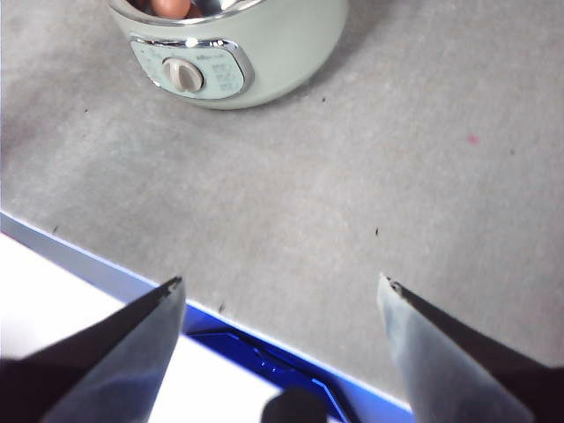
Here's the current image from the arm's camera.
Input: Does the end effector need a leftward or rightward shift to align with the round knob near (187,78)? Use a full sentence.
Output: Horizontally, the round knob near (187,78) is offset from the gripper to the left.
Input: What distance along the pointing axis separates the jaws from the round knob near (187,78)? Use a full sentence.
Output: The remaining forward travel before the fingers are even with the round knob near (187,78) is 0.270 m.
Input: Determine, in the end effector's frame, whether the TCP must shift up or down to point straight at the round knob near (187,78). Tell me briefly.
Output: The gripper should go up.
